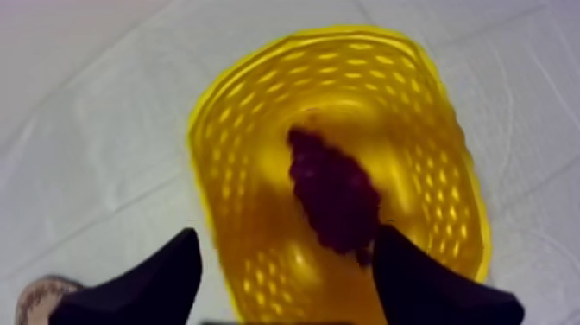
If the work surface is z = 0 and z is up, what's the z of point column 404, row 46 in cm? 9.9 centimeters.
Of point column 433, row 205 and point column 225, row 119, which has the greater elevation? Point column 225, row 119.
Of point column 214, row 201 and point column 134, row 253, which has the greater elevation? Point column 214, row 201.
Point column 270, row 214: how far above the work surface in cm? 1.9 centimeters.
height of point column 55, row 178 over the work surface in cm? 0.0 centimeters.
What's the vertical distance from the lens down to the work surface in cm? 31.0 centimeters.
